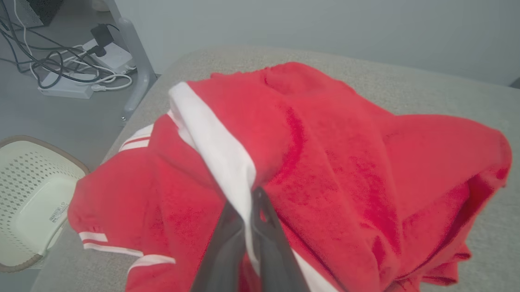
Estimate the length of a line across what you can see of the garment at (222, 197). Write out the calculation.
Physical size ≈ 29.7 cm
Endpoints: (73, 198), (490, 197)
Size in the image = √((490 − 73)² + (198 − 197)²) = 417 px
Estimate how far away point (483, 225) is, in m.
0.167
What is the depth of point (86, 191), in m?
0.178
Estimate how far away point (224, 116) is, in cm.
10.4
